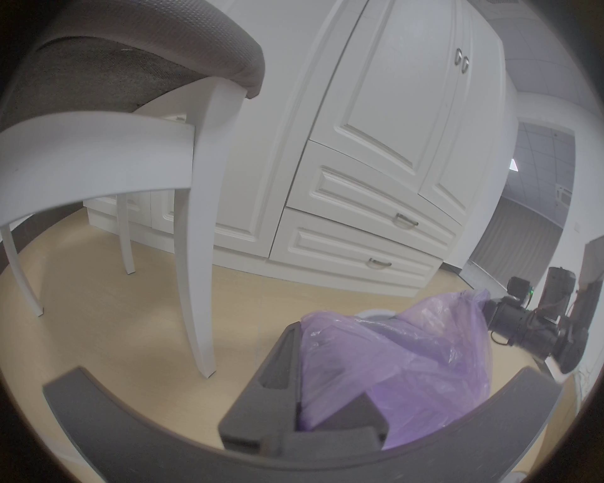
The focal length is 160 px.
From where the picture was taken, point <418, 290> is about 732 mm away.
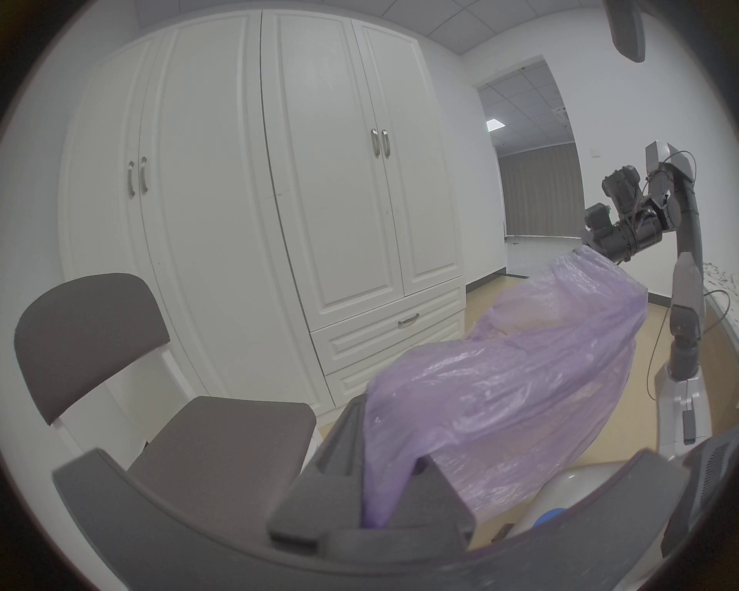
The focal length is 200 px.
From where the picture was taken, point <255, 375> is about 578 mm away.
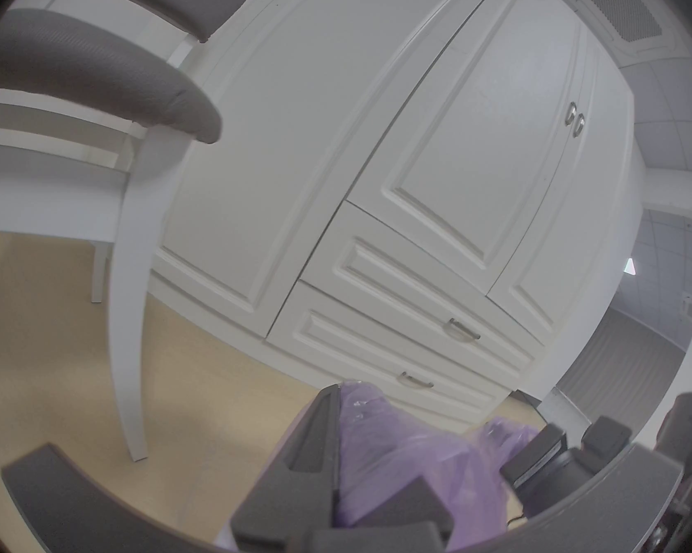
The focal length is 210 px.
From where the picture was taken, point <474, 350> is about 500 mm away.
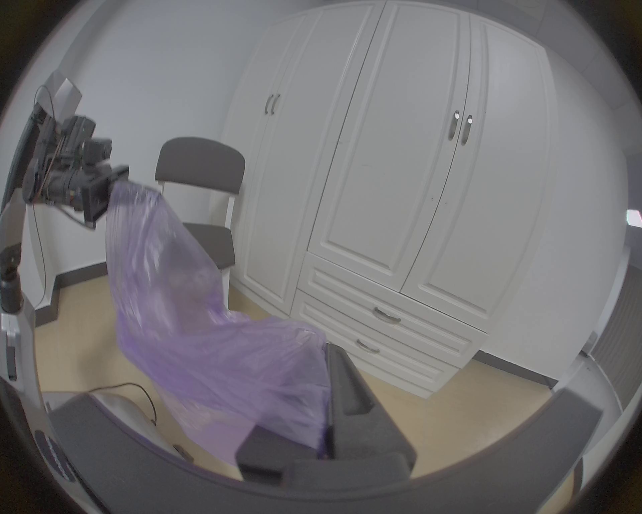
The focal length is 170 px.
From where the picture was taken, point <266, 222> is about 793 mm away.
